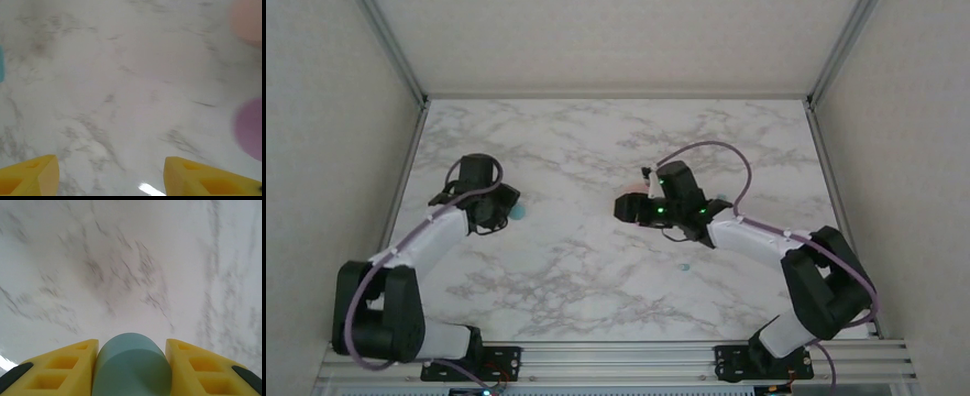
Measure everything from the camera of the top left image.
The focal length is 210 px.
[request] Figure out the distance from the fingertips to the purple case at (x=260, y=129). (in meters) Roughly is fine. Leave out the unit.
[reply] 0.09
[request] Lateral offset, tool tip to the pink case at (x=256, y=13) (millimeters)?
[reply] right 91
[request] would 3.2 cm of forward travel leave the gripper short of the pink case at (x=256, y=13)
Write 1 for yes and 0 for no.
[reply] 1
